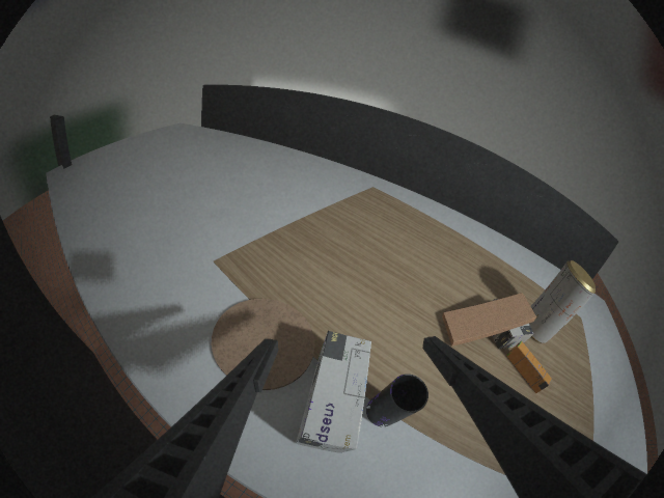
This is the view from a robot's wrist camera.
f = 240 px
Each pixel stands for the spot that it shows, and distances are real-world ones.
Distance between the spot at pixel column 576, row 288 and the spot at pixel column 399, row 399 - 28 cm
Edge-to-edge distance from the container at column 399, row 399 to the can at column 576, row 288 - 26 cm
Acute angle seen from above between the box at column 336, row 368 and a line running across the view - 79 deg
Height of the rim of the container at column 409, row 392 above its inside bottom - 5 cm
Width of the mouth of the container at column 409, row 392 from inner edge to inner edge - 3 cm
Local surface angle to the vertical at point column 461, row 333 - 69 deg
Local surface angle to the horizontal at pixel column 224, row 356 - 0 deg
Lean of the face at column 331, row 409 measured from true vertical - 90 deg
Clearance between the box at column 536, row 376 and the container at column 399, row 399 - 18 cm
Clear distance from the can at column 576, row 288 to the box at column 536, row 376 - 6 cm
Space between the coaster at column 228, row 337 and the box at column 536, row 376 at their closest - 25 cm
